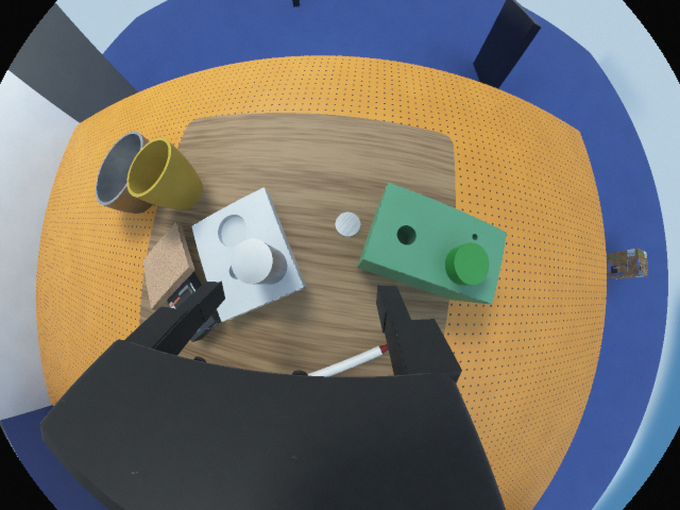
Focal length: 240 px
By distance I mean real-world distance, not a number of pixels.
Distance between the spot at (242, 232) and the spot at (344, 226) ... 10 cm
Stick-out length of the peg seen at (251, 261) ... 5 cm
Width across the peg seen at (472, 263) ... 3 cm
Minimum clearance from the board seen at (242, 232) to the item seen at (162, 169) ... 3 cm
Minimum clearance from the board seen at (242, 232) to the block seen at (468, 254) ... 5 cm
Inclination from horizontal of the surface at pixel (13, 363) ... 90°
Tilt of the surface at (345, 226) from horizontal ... 0°
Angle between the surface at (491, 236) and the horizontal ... 0°
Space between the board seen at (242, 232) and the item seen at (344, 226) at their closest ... 5 cm
